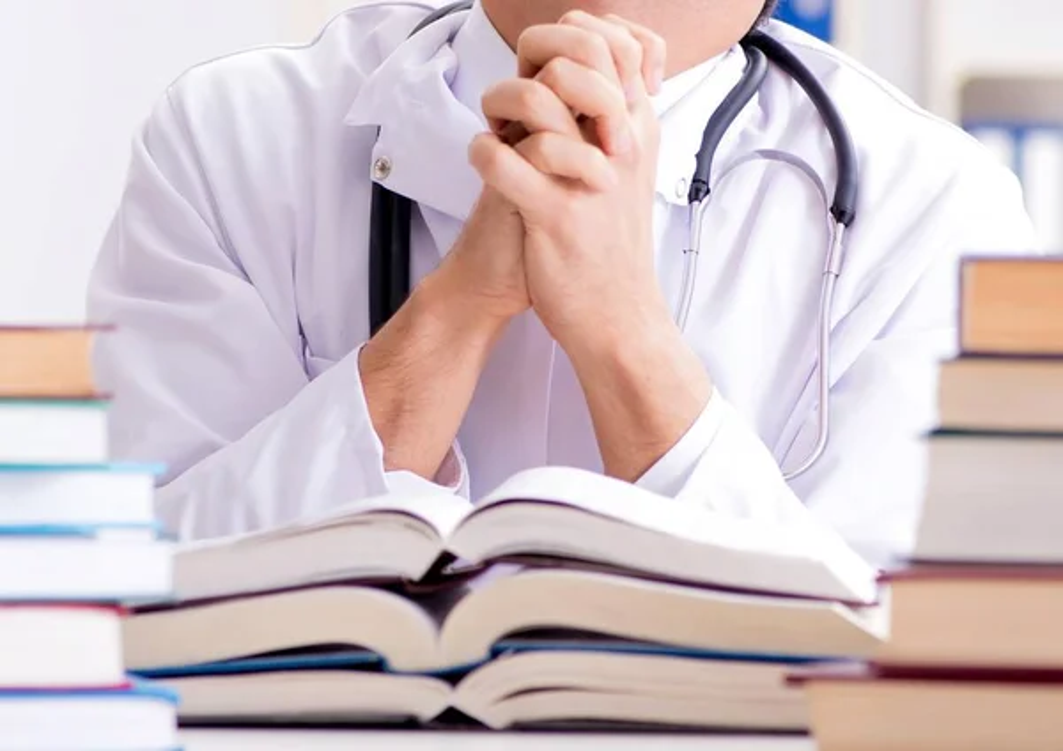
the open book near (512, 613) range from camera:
155.7 centimetres
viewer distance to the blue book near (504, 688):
155.8 centimetres
